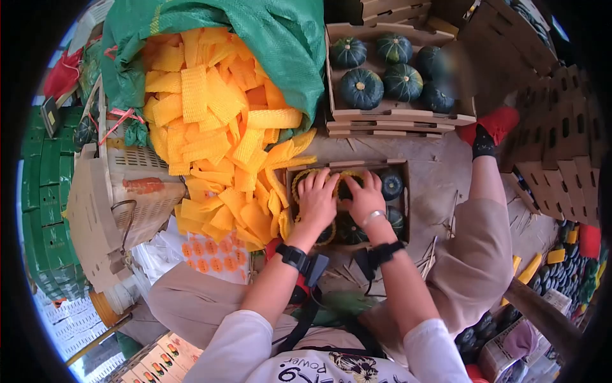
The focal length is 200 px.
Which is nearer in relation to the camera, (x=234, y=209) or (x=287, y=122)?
(x=287, y=122)

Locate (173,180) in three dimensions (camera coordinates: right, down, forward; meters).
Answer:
(-0.487, -0.063, 0.538)

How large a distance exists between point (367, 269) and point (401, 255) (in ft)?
0.267

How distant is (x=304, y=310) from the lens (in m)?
0.453

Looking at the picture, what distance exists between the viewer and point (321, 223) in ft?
1.293

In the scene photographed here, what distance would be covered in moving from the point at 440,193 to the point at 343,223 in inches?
12.12

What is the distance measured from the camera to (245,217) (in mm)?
507

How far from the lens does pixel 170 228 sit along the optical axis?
2.104 feet

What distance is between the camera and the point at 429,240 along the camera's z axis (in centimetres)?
51.5

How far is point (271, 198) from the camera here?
0.453m

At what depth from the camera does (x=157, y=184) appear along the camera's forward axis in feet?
1.533

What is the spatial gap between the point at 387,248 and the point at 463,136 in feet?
1.482

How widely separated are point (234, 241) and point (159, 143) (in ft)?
1.294

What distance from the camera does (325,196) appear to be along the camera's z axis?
1.304 feet

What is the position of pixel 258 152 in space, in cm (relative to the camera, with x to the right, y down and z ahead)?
(-13.6, -11.1, 44.3)

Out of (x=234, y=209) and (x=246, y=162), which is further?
(x=234, y=209)

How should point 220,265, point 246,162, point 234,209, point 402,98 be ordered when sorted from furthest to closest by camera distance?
1. point 220,265
2. point 234,209
3. point 246,162
4. point 402,98

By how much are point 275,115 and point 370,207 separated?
0.907 ft

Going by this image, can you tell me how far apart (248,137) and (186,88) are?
188 millimetres

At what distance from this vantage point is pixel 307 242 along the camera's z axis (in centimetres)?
37.3

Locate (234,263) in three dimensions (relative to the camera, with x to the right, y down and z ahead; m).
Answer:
(-0.283, 0.222, 0.614)

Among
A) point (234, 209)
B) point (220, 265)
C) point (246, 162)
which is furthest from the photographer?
point (220, 265)
